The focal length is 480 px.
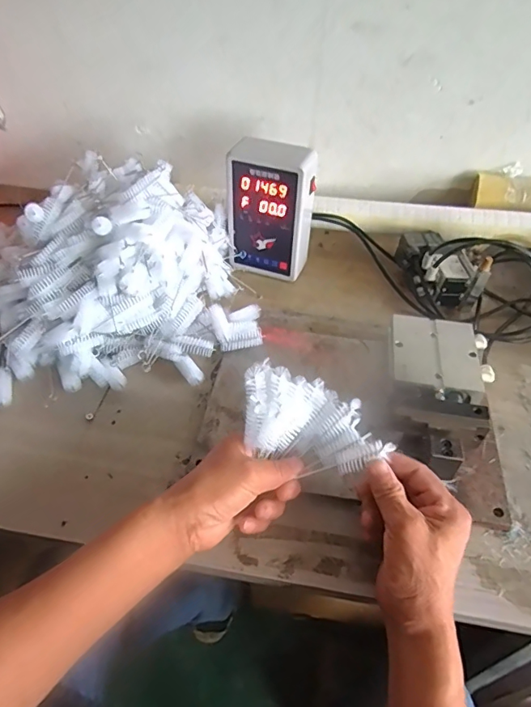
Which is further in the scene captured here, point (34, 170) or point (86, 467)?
point (34, 170)

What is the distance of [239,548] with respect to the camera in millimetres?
439

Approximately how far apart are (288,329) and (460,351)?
217 millimetres

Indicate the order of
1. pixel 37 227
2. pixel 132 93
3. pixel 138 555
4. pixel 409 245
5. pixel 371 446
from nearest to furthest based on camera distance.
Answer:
pixel 138 555 → pixel 371 446 → pixel 37 227 → pixel 409 245 → pixel 132 93

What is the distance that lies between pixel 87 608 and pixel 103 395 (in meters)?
0.251

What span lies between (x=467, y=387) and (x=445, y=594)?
233 mm

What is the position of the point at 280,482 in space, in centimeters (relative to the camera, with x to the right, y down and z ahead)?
(1.3, 11.6, 42.5)

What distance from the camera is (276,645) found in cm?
100.6

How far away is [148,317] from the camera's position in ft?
1.875

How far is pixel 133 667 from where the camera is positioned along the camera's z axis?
3.209ft

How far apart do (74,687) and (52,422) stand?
28.7cm

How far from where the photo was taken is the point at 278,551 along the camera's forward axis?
1.432 feet

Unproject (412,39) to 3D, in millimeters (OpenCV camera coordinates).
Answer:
(202, -432, 652)

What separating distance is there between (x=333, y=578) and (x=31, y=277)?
0.455 meters

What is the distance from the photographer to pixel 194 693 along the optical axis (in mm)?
977

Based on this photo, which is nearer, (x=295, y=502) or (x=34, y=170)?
(x=295, y=502)

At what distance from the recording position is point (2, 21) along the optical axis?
70.7cm

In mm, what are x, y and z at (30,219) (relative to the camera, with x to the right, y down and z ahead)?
(-279, -159, 564)

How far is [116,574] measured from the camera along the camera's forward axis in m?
0.364

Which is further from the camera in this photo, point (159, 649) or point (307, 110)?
point (159, 649)

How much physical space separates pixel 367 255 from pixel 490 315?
21.6 centimetres

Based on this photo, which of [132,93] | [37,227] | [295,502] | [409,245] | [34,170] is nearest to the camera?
[295,502]

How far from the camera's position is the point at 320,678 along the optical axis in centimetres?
96.4
